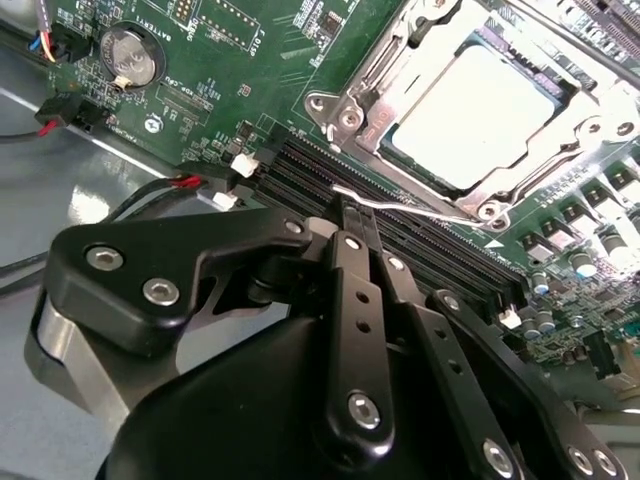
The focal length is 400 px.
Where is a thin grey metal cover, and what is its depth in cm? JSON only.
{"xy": [545, 154], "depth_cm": 14.2}
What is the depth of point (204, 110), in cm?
15.7
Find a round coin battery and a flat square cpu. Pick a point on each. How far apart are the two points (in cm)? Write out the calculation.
Round coin battery: pixel (131, 55), depth ≈ 14.0 cm
Flat square cpu: pixel (470, 100), depth ≈ 13.1 cm
Difference across the image ≈ 11.9 cm
Depth difference = 14.0 − 13.1 = 0.9 cm
Distance = √(difference across the image² + depth difference²) = √(11.9² + 0.9²) = 11.9 cm
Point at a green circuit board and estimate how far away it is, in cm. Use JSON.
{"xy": [241, 60], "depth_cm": 14.2}
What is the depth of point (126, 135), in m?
0.171
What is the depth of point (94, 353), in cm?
6.6
